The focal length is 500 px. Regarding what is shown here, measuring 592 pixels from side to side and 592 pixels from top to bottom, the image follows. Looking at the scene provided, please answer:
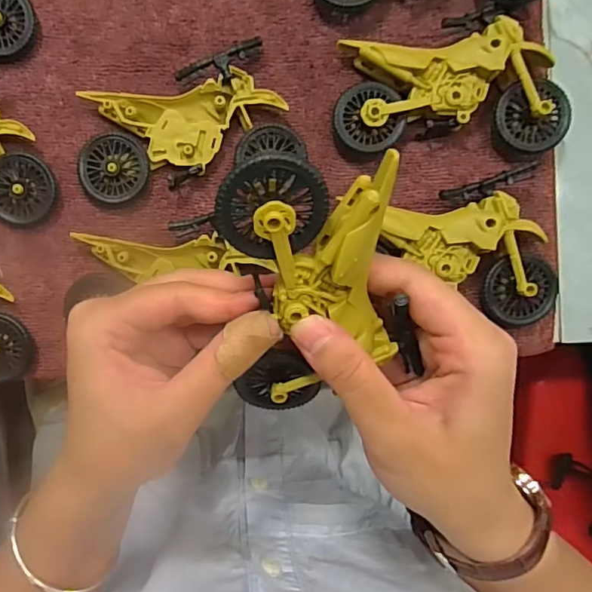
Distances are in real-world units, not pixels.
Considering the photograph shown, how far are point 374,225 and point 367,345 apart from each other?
54mm

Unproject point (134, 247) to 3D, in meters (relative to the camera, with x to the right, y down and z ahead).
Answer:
(-0.087, -0.026, 0.258)

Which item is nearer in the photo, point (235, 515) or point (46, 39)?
point (46, 39)

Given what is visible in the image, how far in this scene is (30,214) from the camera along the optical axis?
0.819ft

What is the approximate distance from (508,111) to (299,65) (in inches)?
4.45

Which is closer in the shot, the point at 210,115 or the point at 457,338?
the point at 457,338

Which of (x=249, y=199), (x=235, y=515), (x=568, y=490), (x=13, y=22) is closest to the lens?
(x=249, y=199)

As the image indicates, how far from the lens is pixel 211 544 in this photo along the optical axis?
0.944 feet

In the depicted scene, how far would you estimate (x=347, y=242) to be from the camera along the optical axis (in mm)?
176

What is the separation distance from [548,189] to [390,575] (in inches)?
8.81

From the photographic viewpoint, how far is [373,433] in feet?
0.627

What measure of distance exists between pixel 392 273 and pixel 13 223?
19.6 centimetres

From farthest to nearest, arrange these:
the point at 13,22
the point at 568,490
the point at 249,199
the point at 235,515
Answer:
the point at 568,490 > the point at 235,515 > the point at 13,22 > the point at 249,199

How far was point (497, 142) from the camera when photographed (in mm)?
296

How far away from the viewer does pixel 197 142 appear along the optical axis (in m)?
0.265

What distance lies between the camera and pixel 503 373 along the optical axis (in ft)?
0.630

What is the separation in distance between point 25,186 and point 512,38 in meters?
0.258

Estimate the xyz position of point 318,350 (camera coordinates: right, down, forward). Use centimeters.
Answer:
(0.7, 2.1, 19.4)

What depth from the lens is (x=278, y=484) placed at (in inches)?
13.35

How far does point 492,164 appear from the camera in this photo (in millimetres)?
295

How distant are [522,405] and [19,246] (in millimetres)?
569

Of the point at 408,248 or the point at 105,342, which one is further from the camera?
the point at 408,248

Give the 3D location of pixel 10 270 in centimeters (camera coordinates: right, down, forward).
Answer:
(-15.6, -1.4, 25.3)
